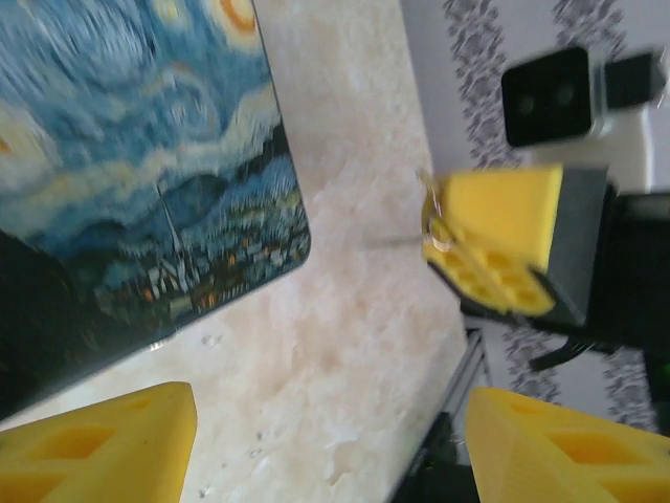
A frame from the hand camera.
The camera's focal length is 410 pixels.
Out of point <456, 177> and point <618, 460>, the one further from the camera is point <456, 177>.
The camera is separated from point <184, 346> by 9 inches.
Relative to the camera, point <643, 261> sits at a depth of 6 inches.
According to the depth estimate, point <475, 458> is 4 inches from the camera.
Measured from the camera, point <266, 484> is 10 inches away.
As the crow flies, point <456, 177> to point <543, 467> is 4 inches.
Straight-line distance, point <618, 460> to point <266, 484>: 9 inches.
